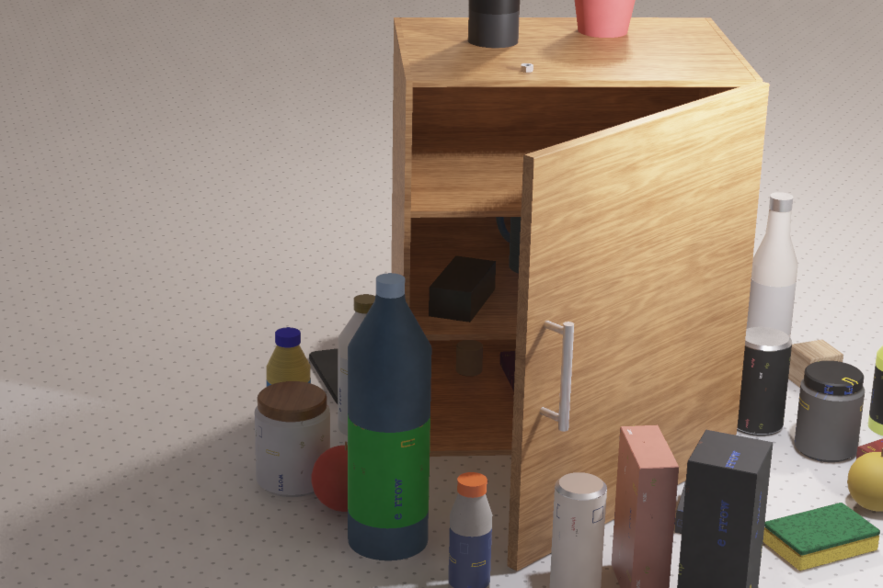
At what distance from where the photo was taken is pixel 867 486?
80.16 inches

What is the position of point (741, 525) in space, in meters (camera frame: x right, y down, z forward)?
(0.295, 0.228, 1.779)

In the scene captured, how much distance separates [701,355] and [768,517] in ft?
0.65

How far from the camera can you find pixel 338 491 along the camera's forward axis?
2.00m

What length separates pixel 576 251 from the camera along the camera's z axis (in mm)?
1838

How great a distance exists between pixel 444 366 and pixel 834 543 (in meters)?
0.63

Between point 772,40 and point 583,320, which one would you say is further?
point 772,40

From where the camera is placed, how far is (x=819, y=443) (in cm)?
216.1

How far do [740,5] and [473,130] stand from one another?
7.049 ft

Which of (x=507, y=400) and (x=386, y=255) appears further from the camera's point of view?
(x=386, y=255)

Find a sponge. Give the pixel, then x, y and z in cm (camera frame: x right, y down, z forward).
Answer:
[820,536], at (41.2, 26.3, 196.3)

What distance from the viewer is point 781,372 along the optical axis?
2.20 m

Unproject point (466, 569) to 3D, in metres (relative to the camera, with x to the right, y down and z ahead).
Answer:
(0.026, 0.283, 1.855)

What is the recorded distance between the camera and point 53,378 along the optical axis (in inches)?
92.35

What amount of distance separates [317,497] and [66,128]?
149.3 cm

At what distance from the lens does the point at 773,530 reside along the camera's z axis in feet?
6.48

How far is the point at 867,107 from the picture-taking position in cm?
353.7

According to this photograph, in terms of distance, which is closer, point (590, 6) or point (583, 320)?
point (583, 320)
